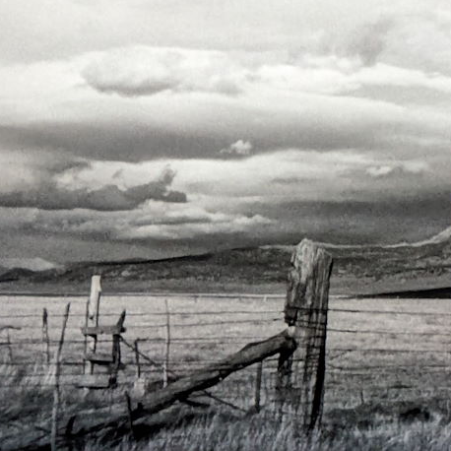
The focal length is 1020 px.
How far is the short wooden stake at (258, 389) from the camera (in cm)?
688.3
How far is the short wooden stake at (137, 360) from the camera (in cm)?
690.2
